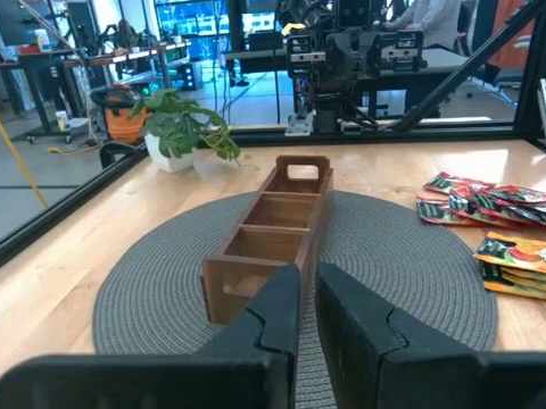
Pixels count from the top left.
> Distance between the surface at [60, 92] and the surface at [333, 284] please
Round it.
Looks like 463 centimeters.
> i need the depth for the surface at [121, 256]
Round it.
About 40 centimeters from the camera.
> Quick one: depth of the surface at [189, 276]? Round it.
35 centimeters from the camera.
